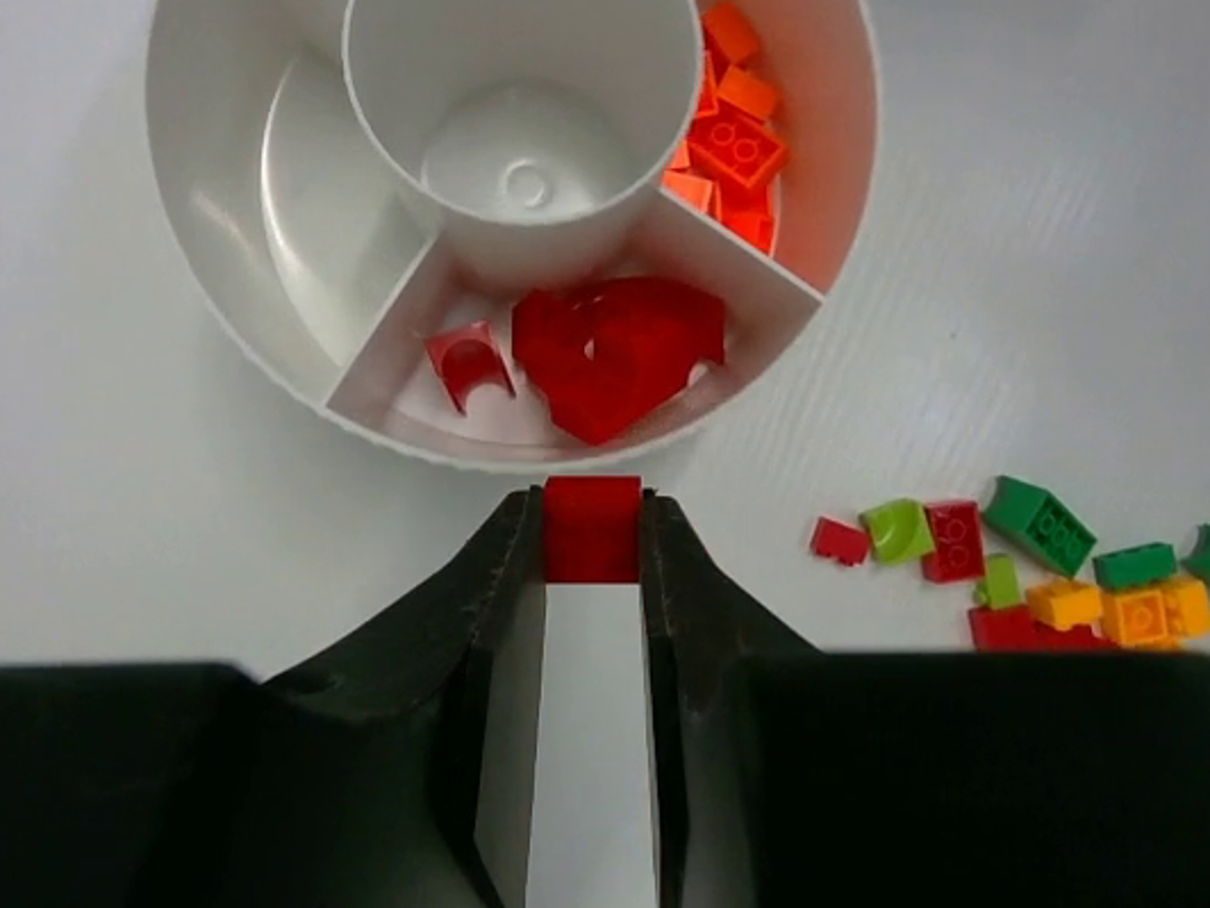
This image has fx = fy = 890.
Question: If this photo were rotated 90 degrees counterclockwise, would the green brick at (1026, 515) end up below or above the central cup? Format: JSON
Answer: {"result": "above"}

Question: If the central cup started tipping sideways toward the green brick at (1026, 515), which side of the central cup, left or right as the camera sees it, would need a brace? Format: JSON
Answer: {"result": "right"}

